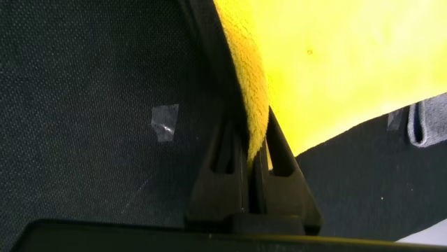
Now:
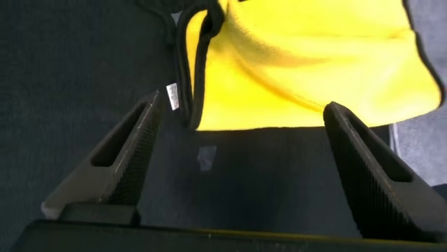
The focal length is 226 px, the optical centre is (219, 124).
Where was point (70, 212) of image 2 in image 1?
on the gripper
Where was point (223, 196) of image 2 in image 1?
[195, 175]
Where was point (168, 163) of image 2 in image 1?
[102, 136]
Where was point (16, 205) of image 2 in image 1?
out of view
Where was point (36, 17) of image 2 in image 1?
out of view
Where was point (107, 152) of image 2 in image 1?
on the gripper
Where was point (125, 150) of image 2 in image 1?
on the gripper
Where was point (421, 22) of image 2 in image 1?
out of view
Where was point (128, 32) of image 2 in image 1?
out of view
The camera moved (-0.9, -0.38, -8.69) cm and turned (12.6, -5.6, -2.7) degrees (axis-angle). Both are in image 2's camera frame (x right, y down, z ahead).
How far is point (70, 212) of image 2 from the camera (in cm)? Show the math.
Same point in image 1: it moves with the camera, so can't triangulate
Depth by eye ≈ 6.0 cm
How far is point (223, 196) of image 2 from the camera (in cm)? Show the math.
Same point in image 1: (195, 175)
Lens distortion: small
With the camera's turn undone = (195, 175) rotated by (-12.6, 5.6, 2.7) degrees = (212, 230)
Parallax in y = 230 - 196 = 34 px
Pixels from centre = 230 - 124 = 106 px
Depth = (focal length × move down - pixels from centre × move ahead) / parallax = (226 × (-0.38) - 106 × (-8.69)) / 34 = (-85.88 - (-921.14)) / 34 = 835.26 / 34 = 24.6 cm
